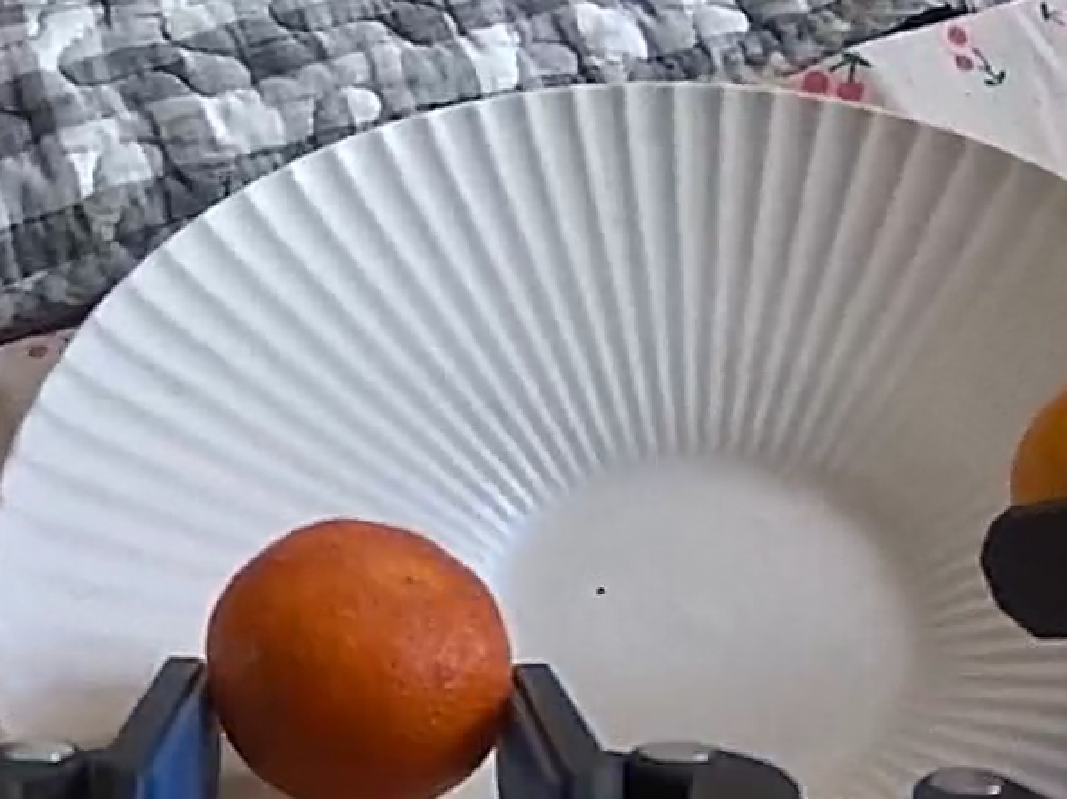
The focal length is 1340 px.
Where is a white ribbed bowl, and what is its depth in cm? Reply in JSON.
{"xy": [712, 365], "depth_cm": 24.0}
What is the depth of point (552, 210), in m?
0.25
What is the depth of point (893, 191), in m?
0.24
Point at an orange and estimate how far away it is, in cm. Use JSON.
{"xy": [352, 641], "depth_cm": 13.6}
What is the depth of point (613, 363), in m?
0.24
